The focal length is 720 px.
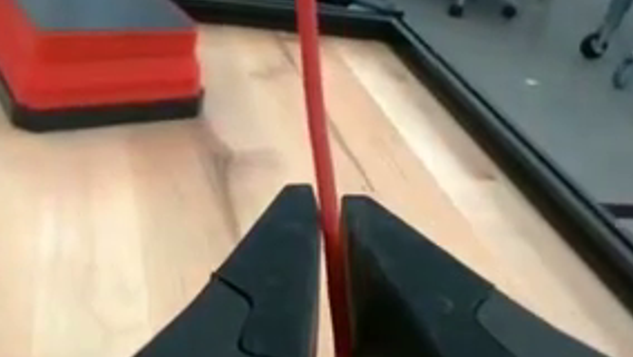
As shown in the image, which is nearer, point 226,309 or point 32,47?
point 226,309

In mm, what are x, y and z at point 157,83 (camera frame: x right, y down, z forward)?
(-90, -53, 397)

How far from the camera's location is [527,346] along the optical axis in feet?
0.217

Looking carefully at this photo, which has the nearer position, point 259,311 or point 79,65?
point 259,311

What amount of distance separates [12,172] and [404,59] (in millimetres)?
338

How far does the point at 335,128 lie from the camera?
0.454m

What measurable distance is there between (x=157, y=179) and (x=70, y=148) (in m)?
0.049

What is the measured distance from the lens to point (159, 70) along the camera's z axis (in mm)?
395

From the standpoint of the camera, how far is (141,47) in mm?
383

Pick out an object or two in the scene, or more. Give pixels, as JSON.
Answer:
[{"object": "thin red cord", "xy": [308, 27]}]

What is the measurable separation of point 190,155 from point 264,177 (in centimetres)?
4.1

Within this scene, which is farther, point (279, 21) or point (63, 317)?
point (279, 21)

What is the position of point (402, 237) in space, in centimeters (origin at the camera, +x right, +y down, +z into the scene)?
(1.0, 0.7, 9.0)

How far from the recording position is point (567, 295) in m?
0.361

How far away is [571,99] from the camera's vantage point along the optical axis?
9.152ft

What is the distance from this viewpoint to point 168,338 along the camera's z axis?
6.5 cm

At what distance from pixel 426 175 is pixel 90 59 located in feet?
0.661

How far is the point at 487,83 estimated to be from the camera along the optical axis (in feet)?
8.963
